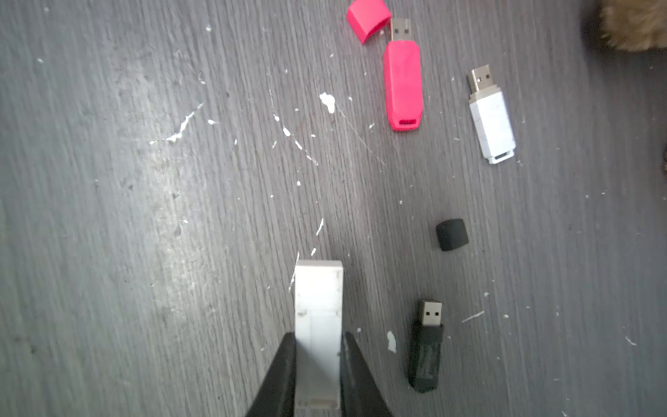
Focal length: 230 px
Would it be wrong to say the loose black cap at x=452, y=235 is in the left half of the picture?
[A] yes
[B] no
A
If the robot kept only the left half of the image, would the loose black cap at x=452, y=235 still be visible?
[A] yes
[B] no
B
